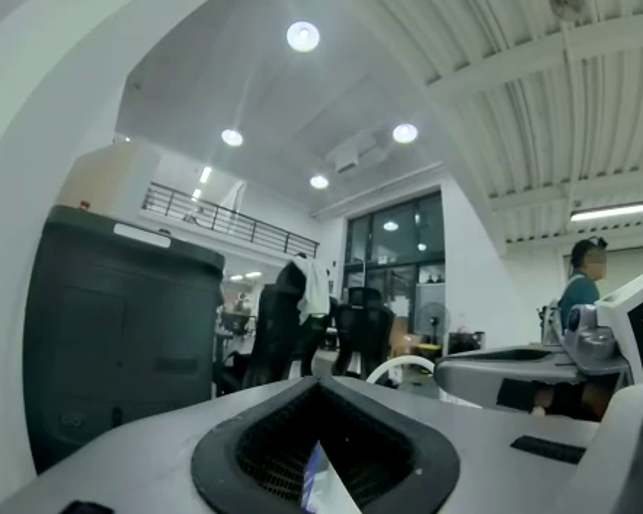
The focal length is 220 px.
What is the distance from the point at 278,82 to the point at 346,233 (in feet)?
17.84

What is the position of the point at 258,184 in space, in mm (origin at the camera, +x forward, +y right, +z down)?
(6387, -1903, -2222)

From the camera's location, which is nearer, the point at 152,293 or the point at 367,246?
the point at 152,293

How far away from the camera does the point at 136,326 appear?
0.41m

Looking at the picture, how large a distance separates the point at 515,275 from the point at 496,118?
11.644ft

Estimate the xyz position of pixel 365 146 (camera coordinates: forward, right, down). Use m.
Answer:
(4.950, 1.062, -2.648)

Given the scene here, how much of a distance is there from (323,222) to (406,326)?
189.78 inches

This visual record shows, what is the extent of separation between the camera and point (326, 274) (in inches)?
44.22

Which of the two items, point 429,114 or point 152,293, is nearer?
point 152,293

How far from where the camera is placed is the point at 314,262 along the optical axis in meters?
1.11

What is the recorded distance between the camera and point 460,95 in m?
1.42

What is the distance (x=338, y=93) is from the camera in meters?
3.60

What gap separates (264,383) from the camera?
101.6 centimetres

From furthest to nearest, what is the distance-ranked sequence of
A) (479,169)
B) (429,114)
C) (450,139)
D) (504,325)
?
(504,325), (479,169), (450,139), (429,114)

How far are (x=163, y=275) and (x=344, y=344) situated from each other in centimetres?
156.9

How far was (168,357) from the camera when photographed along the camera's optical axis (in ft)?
1.51

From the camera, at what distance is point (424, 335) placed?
484.7cm

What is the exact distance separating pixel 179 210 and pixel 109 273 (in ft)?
19.07

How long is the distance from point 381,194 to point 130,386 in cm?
707.6

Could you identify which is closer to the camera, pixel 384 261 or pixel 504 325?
pixel 504 325

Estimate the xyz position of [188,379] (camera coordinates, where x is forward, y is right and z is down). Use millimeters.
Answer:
(492, -361, 330)

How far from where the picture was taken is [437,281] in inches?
201.65

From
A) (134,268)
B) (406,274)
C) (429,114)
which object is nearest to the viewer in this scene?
(134,268)
